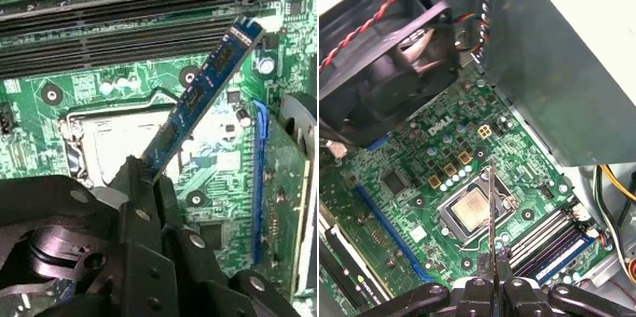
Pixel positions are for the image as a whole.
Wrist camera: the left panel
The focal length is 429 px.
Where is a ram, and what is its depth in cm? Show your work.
Position in the image: (204, 88)
Edges: (149, 164), (254, 20)
Span in pixels = √((254 − 149)² + (164 − 20)²) = 178 px
True span ≈ 6.1 cm
Depth = focal length × true span / span in pixels = 429 × 6.1 / 178 = 14.7 cm
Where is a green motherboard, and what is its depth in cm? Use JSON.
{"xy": [38, 105], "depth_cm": 23.9}
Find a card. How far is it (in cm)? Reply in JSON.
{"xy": [306, 207], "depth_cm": 18.3}
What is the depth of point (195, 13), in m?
0.21
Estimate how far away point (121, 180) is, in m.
0.15
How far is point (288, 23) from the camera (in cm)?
20.8
